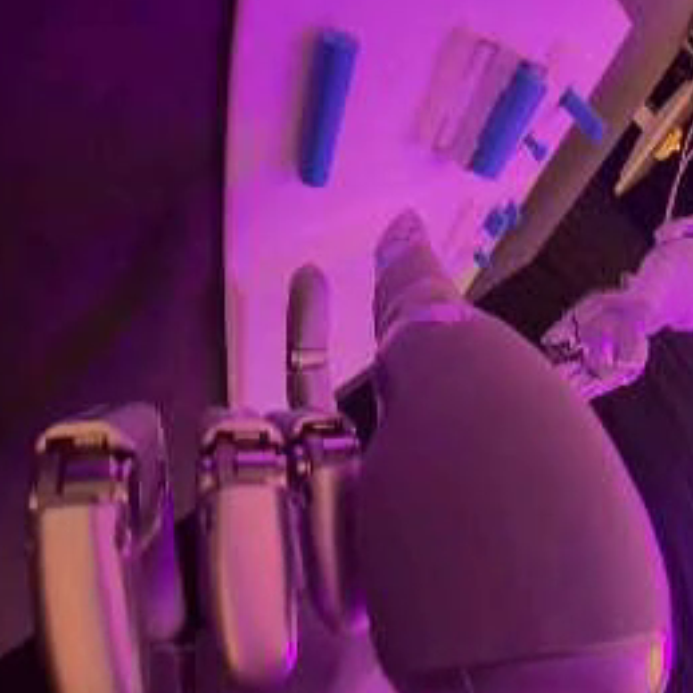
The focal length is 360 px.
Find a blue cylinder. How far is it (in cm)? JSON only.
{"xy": [335, 52], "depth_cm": 9.8}
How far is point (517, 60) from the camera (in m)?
0.156
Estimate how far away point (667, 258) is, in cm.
33.5
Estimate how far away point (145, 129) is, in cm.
8.8
